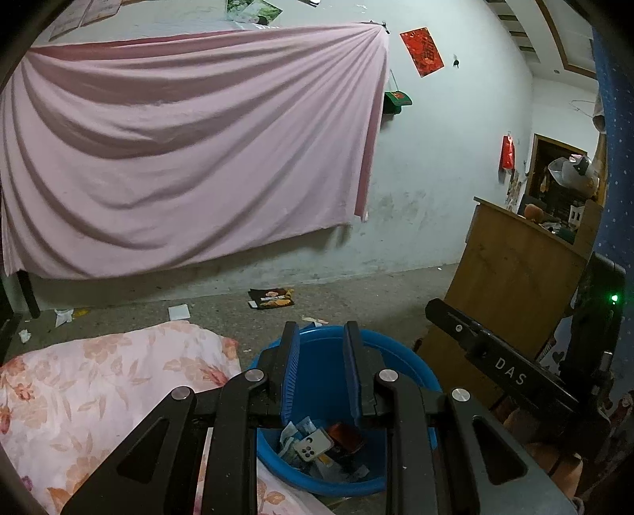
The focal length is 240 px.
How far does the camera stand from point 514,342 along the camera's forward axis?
0.49m

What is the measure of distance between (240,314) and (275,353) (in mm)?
1005

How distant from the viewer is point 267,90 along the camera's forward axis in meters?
0.74

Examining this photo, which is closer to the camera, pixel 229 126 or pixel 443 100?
pixel 229 126

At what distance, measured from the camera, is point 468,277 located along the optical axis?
25.72 inches

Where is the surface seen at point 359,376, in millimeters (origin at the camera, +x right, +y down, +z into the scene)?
(15, 39, 81)

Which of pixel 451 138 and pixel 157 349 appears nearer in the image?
pixel 157 349

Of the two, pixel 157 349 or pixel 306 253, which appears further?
pixel 306 253

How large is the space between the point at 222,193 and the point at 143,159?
34.9 centimetres

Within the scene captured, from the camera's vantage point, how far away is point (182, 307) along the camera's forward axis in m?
0.97

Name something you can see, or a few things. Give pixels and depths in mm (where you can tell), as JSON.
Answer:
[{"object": "pink floral-print bedding", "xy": [99, 384]}, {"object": "grey concrete floor", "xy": [356, 293], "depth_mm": 1362}, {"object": "large pink cloth sheet", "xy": [178, 150], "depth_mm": 703}, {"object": "dark printed snack packet", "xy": [273, 297], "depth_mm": 1180}, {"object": "wooden cabinet", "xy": [511, 285], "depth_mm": 518}, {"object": "round blue plastic basin", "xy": [400, 364], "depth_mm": 340}]

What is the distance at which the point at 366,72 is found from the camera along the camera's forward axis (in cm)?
84.5

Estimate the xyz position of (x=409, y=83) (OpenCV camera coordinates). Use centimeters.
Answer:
(52.3, -104.9, 102.3)

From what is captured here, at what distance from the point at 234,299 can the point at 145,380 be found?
0.96m

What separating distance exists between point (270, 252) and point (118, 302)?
805 mm

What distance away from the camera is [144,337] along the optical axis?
8.96 inches

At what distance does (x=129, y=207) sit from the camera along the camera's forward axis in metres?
0.67

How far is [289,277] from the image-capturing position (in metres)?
1.27
